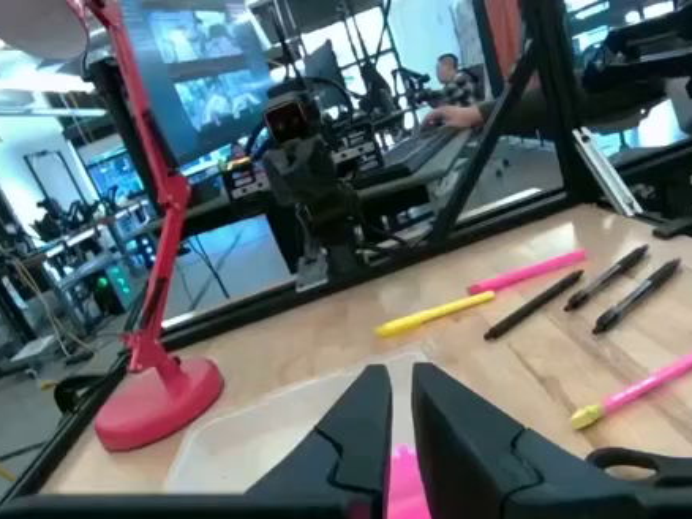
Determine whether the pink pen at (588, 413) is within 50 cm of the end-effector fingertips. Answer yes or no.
Yes
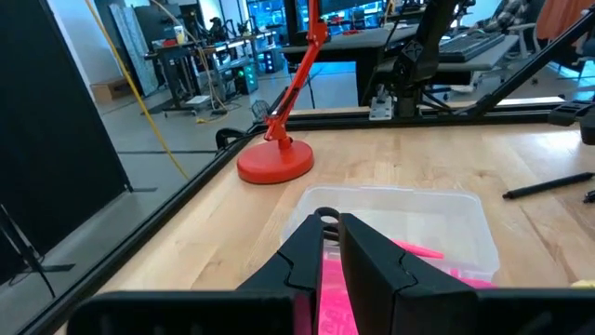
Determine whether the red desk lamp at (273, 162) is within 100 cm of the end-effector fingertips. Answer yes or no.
Yes
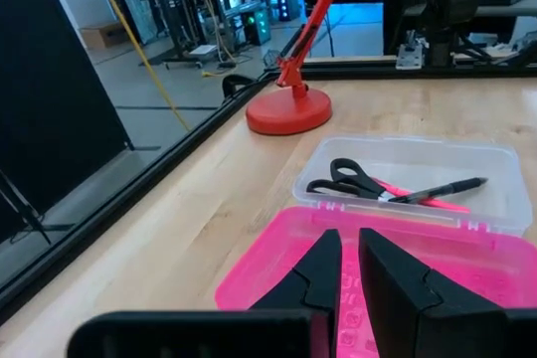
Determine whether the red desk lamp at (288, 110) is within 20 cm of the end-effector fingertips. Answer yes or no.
No
